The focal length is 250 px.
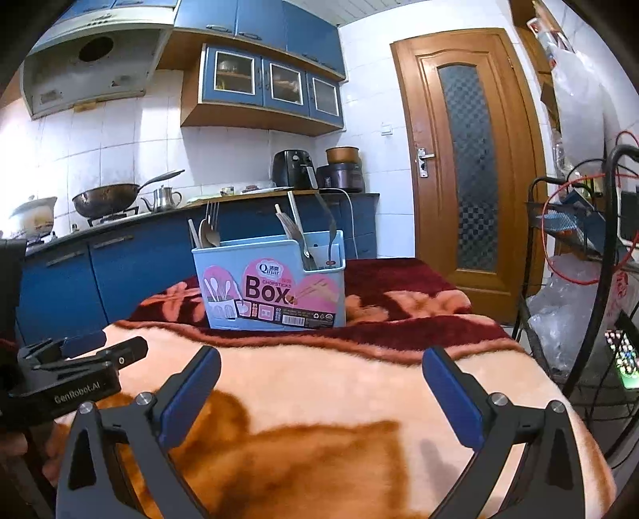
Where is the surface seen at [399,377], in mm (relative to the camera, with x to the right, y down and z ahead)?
(66, 84, 186)

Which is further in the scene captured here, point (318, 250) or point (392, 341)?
point (318, 250)

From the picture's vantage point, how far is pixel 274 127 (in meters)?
1.425

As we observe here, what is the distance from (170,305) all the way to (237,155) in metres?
1.269

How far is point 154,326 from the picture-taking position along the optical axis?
0.987 feet

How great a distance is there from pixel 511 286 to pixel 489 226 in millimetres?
378

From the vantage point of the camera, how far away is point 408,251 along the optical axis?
1566 mm

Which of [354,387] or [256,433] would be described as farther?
[354,387]

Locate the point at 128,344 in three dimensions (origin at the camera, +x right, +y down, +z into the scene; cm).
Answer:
(-15.2, 5.4, 14.6)

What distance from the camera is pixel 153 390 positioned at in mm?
177

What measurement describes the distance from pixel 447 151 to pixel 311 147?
42.14 inches

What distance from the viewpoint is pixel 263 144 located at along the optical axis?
144.7cm

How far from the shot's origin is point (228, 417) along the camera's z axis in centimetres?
15.5

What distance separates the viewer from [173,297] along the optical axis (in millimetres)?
424

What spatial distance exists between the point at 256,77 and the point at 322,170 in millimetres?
761

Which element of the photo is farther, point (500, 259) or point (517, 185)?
point (500, 259)

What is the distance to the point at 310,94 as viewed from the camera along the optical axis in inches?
50.42

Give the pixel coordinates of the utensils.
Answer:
(298, 236)
